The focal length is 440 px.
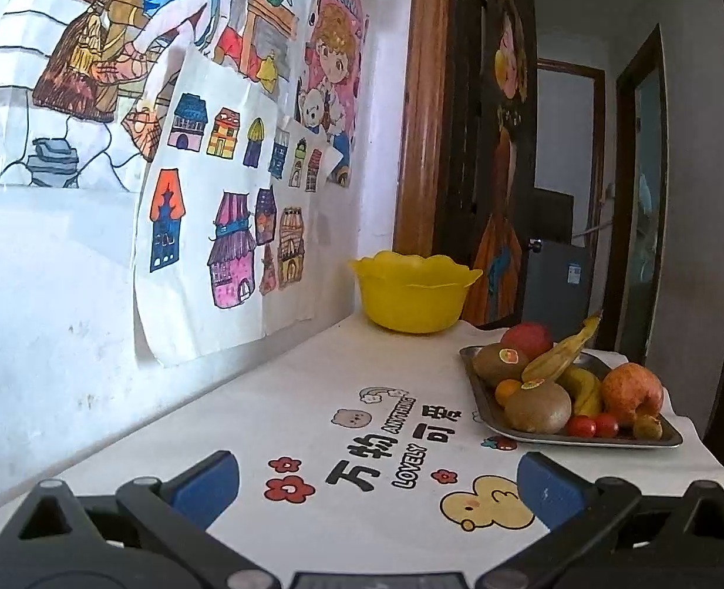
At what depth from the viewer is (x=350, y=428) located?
0.34 m

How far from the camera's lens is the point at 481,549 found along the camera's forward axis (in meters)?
0.19

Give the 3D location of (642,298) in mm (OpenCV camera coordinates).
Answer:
(1648, -20, 2189)

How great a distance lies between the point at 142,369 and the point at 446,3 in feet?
2.87

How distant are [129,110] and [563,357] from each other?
0.41 meters

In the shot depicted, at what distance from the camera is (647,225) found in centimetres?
215.6

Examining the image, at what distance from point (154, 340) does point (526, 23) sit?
184.0 centimetres

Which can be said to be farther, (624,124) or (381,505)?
(624,124)

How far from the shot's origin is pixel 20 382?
0.619 ft

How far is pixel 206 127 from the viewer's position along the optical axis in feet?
1.11

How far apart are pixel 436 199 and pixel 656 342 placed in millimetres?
1333

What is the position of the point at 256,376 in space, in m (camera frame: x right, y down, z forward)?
(-0.109, 0.082, 0.433)

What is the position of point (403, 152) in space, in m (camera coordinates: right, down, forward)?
(0.076, -0.274, 0.805)

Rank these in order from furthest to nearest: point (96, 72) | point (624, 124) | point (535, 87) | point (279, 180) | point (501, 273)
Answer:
point (624, 124)
point (535, 87)
point (501, 273)
point (279, 180)
point (96, 72)

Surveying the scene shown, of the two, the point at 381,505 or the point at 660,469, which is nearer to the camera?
the point at 381,505

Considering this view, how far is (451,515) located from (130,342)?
0.816ft

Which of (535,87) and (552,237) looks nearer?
(535,87)

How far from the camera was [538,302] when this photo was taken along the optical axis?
1987 millimetres

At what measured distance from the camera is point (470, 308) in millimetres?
1192

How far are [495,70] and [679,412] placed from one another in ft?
4.22

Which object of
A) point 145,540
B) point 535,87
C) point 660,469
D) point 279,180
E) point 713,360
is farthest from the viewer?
point 535,87

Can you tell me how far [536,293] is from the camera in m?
1.98

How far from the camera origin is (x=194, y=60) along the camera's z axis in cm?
30.1
